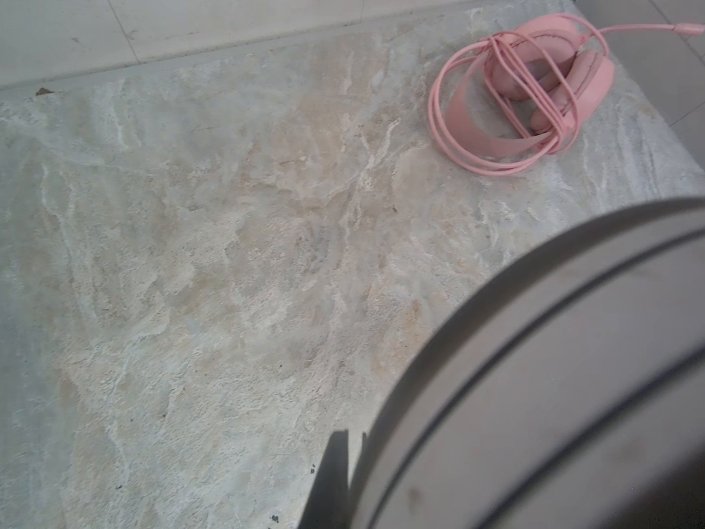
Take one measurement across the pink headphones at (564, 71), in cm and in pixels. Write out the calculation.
Actual size: about 13.5 cm
Opposite edges: (538, 17), (587, 118)
Apparent size = sqrt((587 - 538)^2 + (118 - 17)^2) = 112 px
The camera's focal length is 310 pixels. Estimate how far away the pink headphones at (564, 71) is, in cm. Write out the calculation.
Depth = focal length * actual size / apparent size = 310 * 13.5 / 112 = 37.4 cm
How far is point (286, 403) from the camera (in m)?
0.30
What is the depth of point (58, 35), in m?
0.36
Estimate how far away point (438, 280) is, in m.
0.37
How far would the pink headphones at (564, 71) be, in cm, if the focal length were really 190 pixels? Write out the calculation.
Depth = focal length * actual size / apparent size = 190 * 13.5 / 112 = 22.9 cm
